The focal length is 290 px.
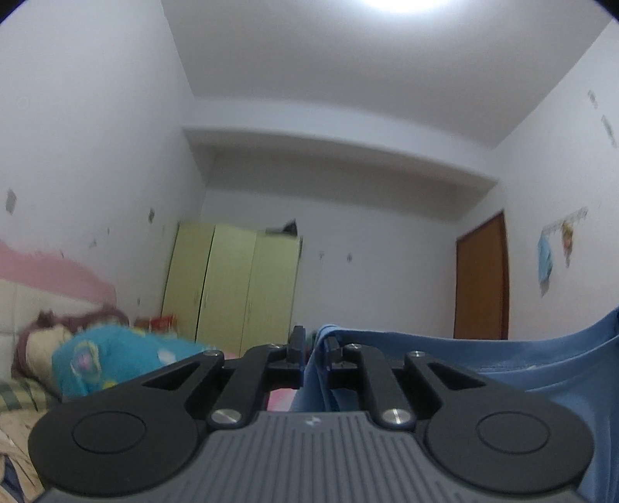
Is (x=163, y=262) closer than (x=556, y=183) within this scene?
No

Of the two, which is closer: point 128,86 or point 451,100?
point 128,86

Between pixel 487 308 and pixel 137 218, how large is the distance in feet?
9.488

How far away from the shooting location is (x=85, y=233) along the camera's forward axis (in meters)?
1.219

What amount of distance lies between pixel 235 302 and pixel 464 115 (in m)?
2.552

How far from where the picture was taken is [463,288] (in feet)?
8.967

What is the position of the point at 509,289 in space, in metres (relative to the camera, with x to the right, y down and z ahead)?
(1.559, 0.212, 1.916)

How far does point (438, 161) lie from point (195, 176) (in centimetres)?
231.9

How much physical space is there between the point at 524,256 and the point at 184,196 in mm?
2975

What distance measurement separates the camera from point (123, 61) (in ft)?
3.729

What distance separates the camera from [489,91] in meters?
1.643

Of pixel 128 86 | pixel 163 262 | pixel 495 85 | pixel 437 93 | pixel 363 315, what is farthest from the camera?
pixel 363 315

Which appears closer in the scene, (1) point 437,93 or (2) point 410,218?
(1) point 437,93

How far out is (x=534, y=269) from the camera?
1.623 meters

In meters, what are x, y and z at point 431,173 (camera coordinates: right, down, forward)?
(1.110, -0.842, 2.474)

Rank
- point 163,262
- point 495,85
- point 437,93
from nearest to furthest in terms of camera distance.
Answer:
1. point 495,85
2. point 437,93
3. point 163,262

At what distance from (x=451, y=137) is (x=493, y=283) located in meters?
1.381

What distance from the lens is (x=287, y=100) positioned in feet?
7.356

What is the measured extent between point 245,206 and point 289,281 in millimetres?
1111

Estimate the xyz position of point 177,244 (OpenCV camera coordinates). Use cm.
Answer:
(-124.4, -17.0, 243.4)

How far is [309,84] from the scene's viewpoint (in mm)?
2047

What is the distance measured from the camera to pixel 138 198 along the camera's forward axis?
5.688ft

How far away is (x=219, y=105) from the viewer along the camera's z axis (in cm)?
226.7
